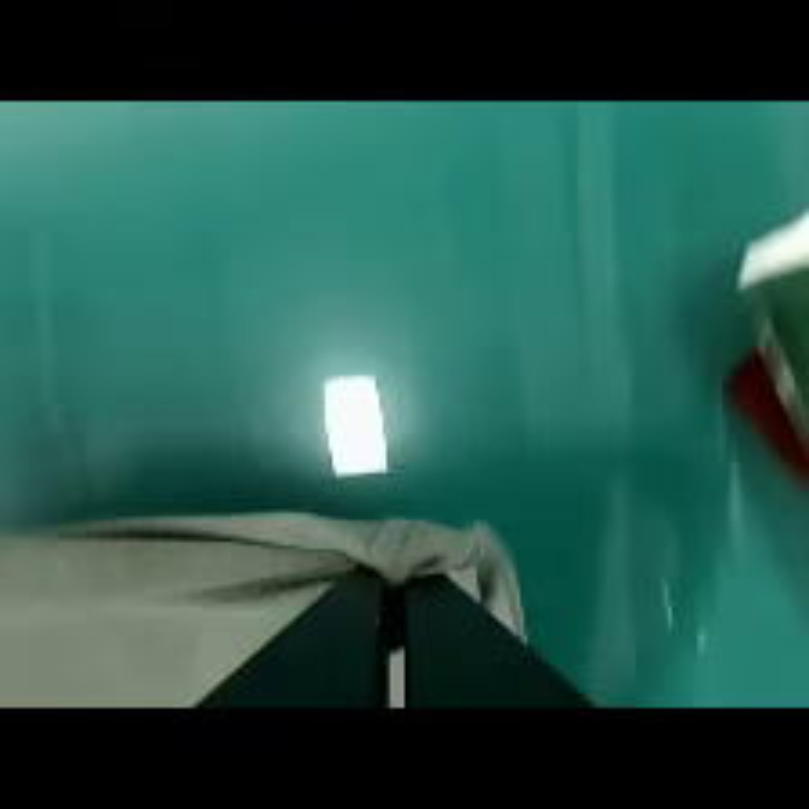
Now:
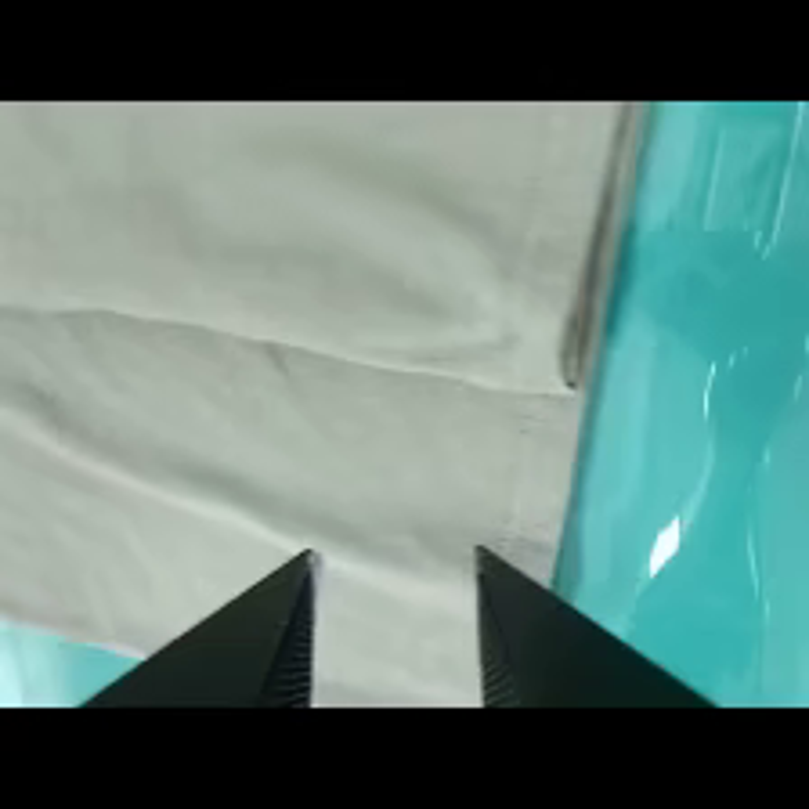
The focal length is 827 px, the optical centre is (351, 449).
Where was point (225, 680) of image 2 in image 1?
on the gripper
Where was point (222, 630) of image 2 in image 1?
on the gripper
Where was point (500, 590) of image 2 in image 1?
on the gripper
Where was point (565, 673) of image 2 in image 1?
on the gripper
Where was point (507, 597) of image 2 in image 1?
on the gripper
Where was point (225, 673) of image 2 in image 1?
on the gripper
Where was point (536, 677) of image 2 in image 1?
on the gripper
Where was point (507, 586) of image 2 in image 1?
on the gripper
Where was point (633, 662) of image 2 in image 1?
on the gripper
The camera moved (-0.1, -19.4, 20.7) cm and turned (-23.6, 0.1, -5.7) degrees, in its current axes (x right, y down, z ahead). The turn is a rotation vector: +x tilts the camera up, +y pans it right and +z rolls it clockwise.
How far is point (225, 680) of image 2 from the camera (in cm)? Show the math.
Match in image 1: it moves with the camera, so can't triangulate
Depth: about 11.1 cm
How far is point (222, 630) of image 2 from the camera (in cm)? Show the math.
Match in image 1: it moves with the camera, so can't triangulate
Depth: about 12.7 cm
